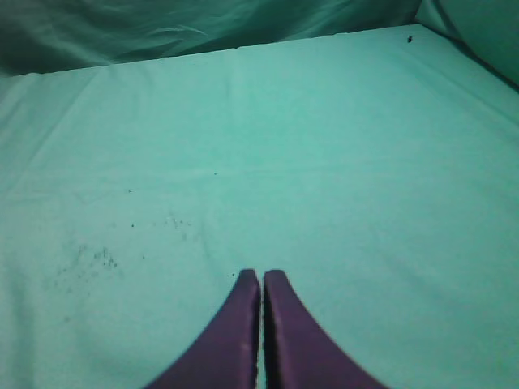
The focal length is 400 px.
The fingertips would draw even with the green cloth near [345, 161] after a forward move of ten inches.
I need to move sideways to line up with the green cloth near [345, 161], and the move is four inches right.
